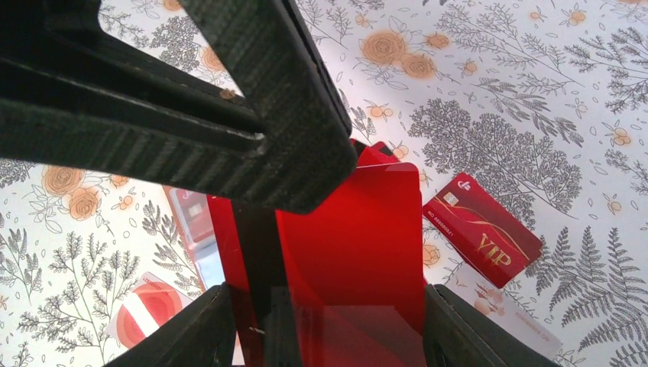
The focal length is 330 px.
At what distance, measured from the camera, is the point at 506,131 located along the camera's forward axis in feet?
0.97

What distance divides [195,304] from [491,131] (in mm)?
298

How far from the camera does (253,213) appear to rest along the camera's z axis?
3.30 inches

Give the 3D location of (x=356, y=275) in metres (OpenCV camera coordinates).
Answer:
(0.008, 0.024, 0.087)

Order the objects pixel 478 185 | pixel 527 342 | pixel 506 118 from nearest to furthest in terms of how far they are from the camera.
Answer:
1. pixel 527 342
2. pixel 478 185
3. pixel 506 118

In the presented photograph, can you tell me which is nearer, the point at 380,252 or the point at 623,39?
the point at 380,252

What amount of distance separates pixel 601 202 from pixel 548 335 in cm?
11.9

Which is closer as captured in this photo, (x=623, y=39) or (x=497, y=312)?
(x=497, y=312)

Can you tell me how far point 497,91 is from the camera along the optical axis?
1.025ft

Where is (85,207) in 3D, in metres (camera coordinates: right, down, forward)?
(-0.221, 0.019, 0.300)

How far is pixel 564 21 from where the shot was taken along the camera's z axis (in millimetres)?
335

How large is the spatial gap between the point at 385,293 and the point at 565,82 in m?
0.34

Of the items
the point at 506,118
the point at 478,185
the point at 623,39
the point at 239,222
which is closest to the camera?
the point at 239,222

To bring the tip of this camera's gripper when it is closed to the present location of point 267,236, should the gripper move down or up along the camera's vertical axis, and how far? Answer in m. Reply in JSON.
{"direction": "up", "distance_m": 0.021}

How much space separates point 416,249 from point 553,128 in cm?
28.7

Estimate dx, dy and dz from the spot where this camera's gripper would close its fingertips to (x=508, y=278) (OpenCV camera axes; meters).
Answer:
(0.140, 0.038, 0.157)

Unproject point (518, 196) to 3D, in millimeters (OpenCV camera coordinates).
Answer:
(164, 9, 276)

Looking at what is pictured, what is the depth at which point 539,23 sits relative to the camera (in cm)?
33.7

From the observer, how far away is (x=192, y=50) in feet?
1.17

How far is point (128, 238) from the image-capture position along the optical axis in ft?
0.94

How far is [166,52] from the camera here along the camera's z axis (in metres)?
0.36

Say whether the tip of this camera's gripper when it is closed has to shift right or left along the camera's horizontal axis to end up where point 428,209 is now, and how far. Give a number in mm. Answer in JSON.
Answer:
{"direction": "right", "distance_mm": 85}

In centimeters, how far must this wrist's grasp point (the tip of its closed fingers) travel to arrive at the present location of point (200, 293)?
20.8

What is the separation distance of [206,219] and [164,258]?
50mm

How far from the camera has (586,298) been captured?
245 mm

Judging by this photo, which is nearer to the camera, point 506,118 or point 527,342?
point 527,342

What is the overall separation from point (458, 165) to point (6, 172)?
43.1 centimetres
